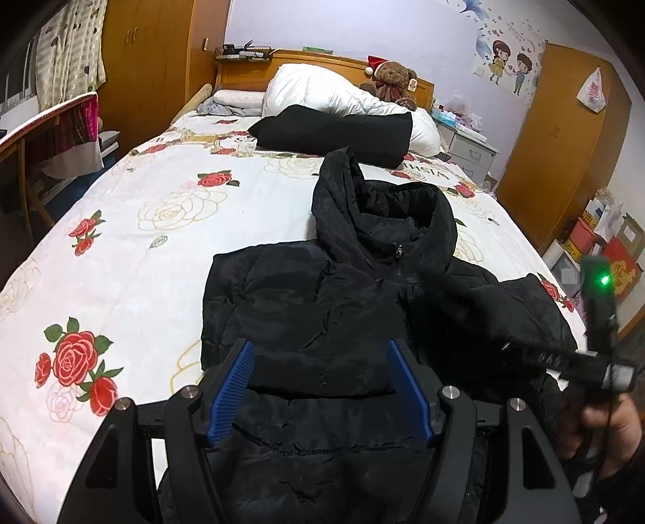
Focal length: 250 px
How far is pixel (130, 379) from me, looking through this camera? 195 millimetres
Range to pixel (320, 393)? 197 millimetres
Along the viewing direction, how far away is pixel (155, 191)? 478 millimetres
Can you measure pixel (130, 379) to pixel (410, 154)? 1231 millimetres
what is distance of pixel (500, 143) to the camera 1516 millimetres
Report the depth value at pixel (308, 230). 439 millimetres
